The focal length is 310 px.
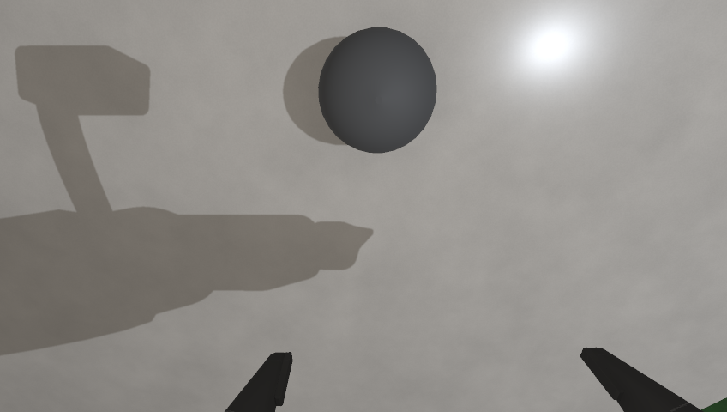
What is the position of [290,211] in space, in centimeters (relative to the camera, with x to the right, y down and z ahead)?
(-4.9, 0.4, 21.1)

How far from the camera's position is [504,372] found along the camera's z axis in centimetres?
27.0

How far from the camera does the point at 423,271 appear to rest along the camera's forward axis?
0.229m

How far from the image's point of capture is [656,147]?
7.45 inches

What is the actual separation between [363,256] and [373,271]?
0.050 feet

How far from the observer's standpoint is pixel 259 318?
0.250 m

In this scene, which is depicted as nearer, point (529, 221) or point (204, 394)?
point (529, 221)

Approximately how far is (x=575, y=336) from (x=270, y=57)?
300 millimetres

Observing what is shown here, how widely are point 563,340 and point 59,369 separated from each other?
1.422 feet

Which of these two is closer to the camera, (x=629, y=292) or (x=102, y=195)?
(x=102, y=195)

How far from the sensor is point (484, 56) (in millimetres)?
171

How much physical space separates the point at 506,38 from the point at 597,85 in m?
0.060

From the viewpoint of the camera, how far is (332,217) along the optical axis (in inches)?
8.36

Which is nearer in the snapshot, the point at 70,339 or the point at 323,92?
the point at 323,92

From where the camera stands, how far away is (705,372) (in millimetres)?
266

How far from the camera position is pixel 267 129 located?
0.189 meters

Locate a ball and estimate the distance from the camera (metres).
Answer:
(377, 90), 0.126 metres

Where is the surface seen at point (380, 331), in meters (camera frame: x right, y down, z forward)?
(0.014, 0.101, 0.253)
